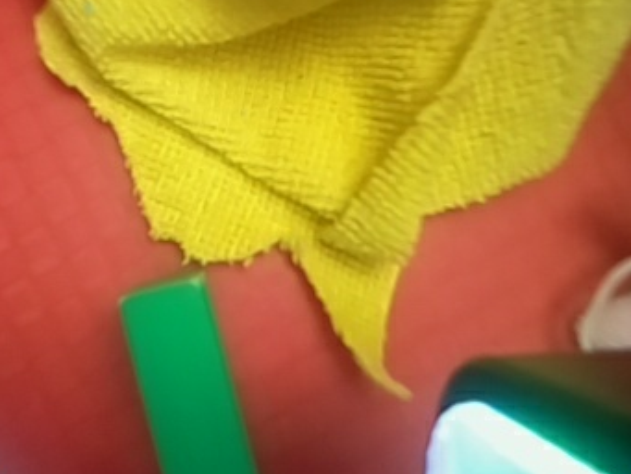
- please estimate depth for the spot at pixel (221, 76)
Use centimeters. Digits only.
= 11.7
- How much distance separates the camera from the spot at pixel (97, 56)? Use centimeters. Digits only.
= 10.9
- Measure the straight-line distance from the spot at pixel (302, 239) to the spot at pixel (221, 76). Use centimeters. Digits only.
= 3.6
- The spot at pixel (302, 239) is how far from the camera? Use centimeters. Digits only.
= 12.4
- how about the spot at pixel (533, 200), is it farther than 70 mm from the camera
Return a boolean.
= true
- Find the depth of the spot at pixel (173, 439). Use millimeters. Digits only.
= 98
